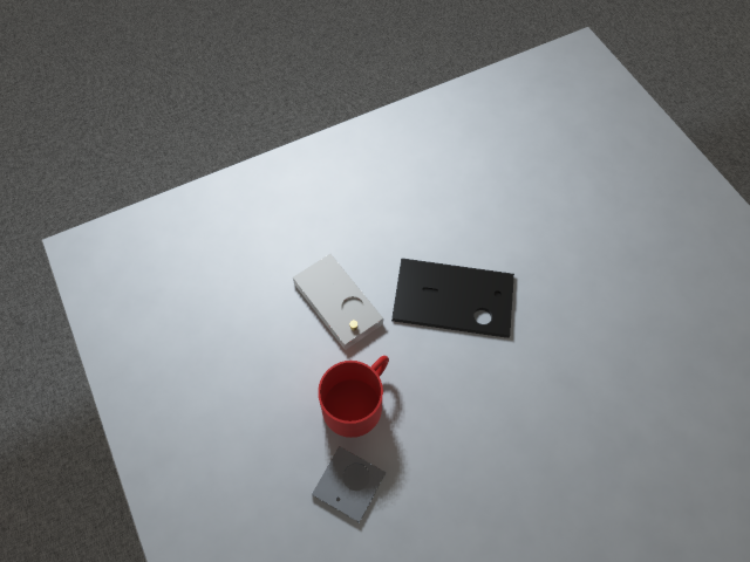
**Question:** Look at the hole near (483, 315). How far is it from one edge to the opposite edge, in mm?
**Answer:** 29

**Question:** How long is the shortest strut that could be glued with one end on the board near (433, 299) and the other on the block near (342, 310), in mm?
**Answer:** 14

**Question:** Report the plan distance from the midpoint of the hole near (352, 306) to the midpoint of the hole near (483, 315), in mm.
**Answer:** 206

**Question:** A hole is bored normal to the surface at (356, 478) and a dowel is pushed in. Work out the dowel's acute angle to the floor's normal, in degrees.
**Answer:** 0

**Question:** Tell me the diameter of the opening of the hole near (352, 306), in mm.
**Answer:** 36

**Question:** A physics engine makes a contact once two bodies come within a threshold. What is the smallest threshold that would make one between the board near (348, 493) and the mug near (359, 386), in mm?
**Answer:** 17

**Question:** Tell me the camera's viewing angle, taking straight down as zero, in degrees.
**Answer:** 26

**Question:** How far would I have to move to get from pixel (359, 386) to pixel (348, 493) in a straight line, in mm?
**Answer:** 156

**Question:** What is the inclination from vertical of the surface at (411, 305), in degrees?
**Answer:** 90

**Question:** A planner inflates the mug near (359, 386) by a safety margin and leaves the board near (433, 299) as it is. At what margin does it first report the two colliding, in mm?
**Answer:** 82

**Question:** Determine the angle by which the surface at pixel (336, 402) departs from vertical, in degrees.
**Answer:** 90

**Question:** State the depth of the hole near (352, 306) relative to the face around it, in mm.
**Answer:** 7

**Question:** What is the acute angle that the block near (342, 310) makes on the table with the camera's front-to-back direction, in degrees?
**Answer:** 38

